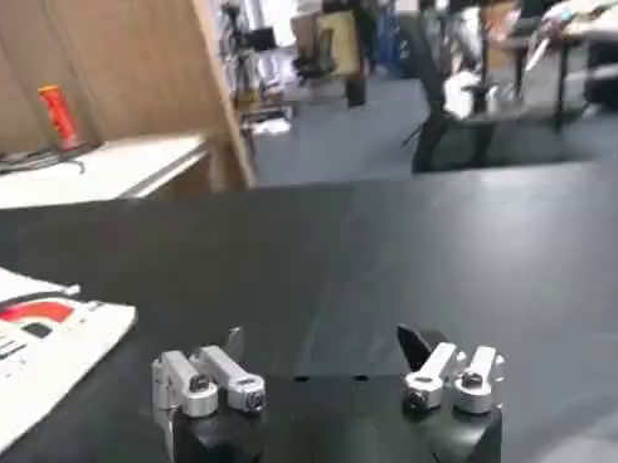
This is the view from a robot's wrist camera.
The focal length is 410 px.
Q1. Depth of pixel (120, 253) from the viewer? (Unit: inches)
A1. 21.7 in.

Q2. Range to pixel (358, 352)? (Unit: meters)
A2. 0.305 m.

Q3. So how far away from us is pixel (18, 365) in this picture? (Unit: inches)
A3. 13.3 in.

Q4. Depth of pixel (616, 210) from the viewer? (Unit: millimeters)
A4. 411 mm.

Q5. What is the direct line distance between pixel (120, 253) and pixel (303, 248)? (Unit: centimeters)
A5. 26.5 cm.

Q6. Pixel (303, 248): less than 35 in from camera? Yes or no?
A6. Yes.

